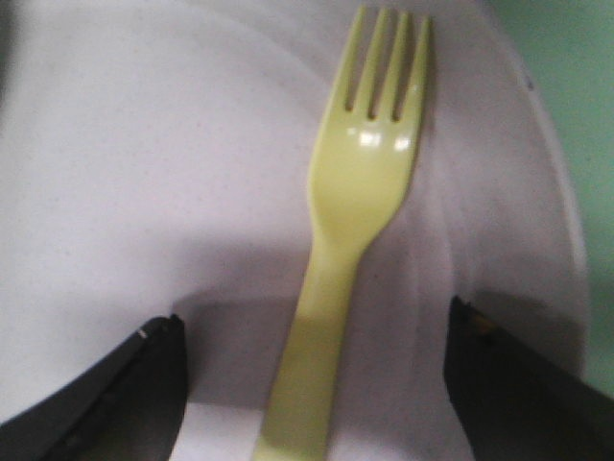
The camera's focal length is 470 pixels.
> From the middle of the image, which direction, right or left, should a sideways sweep go so that it reaches the border having never met the plate at (160, 119)?
1. left
2. right
2
> If this photo were flipped vertically, which side would the plate at (160, 119) be on, left or right?
1. left
2. right
1
